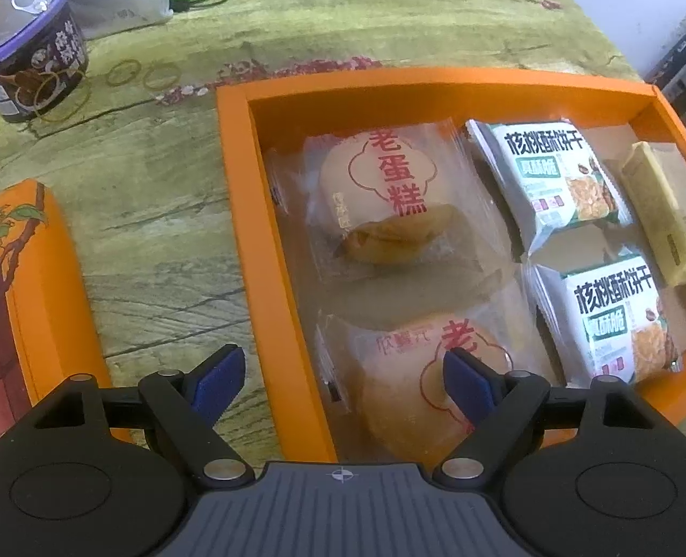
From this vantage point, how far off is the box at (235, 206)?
169 millimetres, roughly.
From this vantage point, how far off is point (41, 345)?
151 millimetres, roughly.
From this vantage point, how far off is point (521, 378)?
97 millimetres, roughly.
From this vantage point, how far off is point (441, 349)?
167 millimetres, roughly.
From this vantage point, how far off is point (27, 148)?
225 millimetres, roughly.
